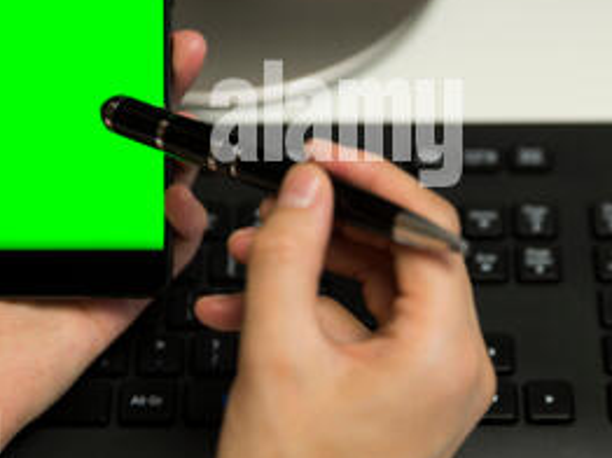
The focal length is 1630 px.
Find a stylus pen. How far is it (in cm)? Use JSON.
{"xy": [267, 171], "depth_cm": 53.6}
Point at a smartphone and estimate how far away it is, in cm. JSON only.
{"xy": [61, 75], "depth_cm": 58.8}
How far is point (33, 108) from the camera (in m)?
0.588
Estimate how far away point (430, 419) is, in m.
0.518
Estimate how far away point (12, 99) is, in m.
0.588
